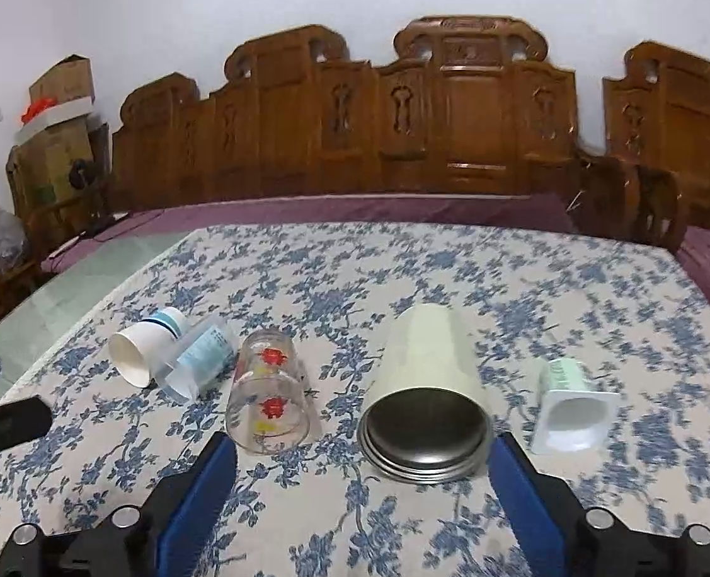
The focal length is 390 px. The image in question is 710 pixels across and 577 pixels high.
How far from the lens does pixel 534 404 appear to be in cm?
30.5

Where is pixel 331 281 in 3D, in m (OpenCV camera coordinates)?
(-0.032, -0.010, 0.541)

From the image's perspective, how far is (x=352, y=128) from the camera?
1.322 metres

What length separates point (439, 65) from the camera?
3.816 ft

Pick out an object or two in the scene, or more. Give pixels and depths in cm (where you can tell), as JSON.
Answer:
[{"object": "cream steel-lined tumbler", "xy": [424, 392]}, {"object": "clear plastic cup", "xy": [197, 361]}, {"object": "small green-and-white cup", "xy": [569, 404], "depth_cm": 24.3}]

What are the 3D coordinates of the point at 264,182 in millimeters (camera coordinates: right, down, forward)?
(-360, -429, 1489)

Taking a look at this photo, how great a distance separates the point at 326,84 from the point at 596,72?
975mm

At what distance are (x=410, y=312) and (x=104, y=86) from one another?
89.36 inches

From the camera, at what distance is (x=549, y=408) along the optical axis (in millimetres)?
245

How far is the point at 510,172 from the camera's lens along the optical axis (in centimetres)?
118.1

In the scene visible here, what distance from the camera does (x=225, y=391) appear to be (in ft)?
1.199

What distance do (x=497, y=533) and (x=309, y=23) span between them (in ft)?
5.284

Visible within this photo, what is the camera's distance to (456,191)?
4.136 feet

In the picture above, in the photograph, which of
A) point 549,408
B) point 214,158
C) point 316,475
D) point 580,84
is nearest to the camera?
point 549,408

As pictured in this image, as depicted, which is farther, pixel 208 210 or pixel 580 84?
pixel 208 210

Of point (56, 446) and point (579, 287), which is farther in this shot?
point (579, 287)

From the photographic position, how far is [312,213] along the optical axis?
1195 mm

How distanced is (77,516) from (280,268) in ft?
1.460
